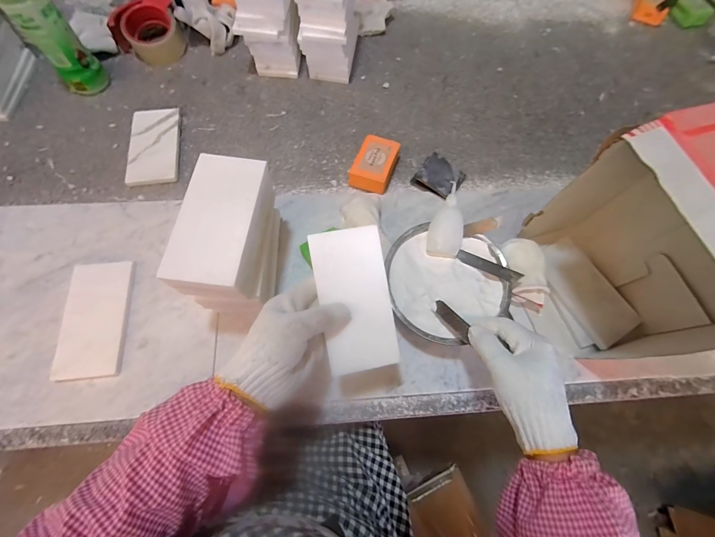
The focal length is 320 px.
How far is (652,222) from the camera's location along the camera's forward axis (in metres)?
0.40

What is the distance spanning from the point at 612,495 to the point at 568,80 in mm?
736

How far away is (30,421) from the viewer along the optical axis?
0.38m

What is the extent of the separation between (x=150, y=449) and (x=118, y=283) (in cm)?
26.9

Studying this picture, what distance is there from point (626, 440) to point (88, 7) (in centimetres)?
202.5

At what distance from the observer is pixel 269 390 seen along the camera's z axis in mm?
278

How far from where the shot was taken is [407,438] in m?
1.10

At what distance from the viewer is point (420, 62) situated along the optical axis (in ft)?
2.16

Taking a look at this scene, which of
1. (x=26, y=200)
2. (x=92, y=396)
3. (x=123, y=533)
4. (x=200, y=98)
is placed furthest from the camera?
(x=200, y=98)

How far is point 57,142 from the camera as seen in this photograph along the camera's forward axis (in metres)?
0.54

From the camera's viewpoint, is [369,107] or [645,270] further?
[369,107]

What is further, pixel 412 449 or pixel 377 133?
pixel 412 449

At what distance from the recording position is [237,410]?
0.26 meters

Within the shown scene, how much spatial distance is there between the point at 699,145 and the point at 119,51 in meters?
0.88

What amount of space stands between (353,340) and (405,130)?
0.42 meters

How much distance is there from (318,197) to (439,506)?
1.713 feet

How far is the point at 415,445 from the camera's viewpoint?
1086mm

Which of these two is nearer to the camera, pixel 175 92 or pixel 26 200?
pixel 26 200

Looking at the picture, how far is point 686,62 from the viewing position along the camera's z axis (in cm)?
70.0

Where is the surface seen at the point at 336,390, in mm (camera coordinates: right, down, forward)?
(-27, 155, 403)

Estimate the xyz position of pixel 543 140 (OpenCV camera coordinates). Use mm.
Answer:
(344, -235, 589)

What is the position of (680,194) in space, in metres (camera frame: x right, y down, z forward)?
(0.248, -0.057, 0.246)

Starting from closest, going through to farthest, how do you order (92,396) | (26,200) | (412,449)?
(92,396) < (26,200) < (412,449)
